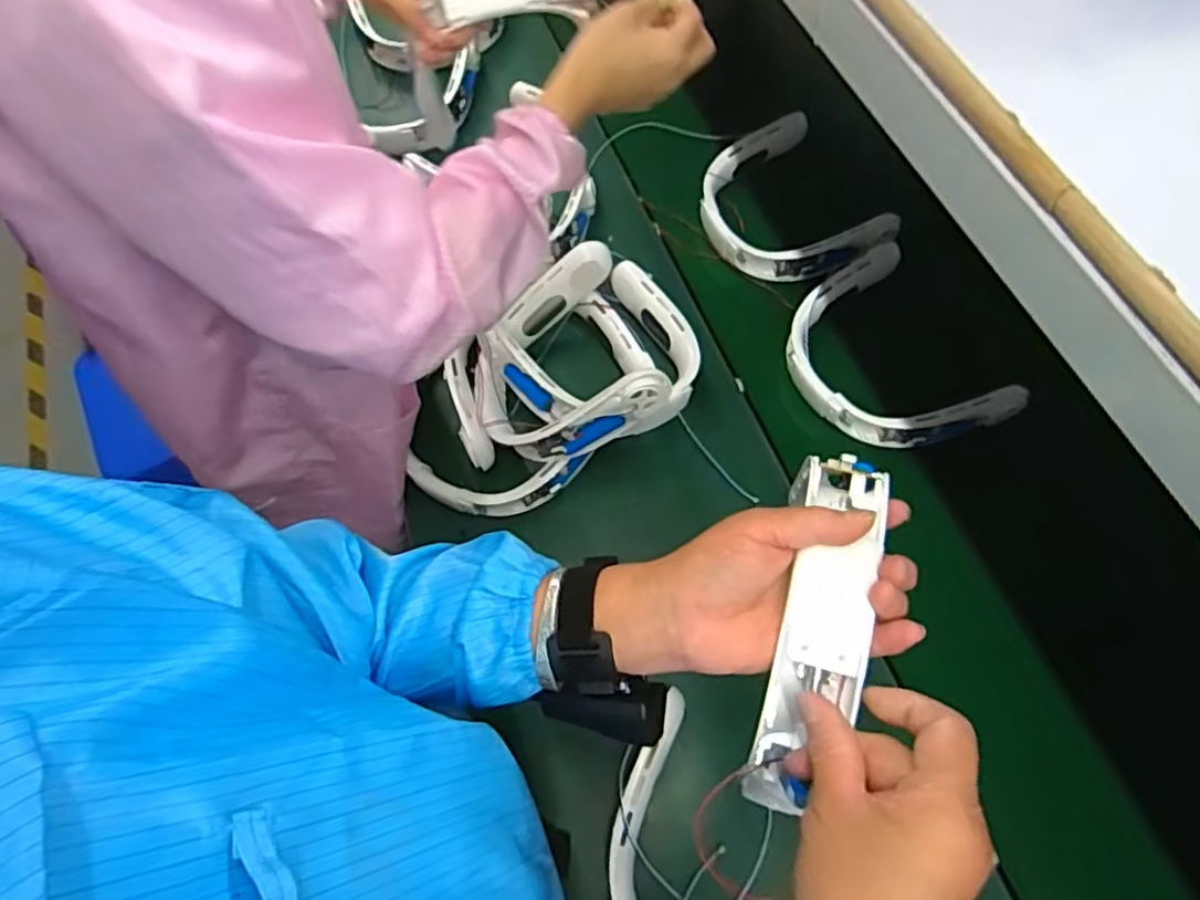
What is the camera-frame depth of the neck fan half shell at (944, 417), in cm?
80.1
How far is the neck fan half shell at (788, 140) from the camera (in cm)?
90.2
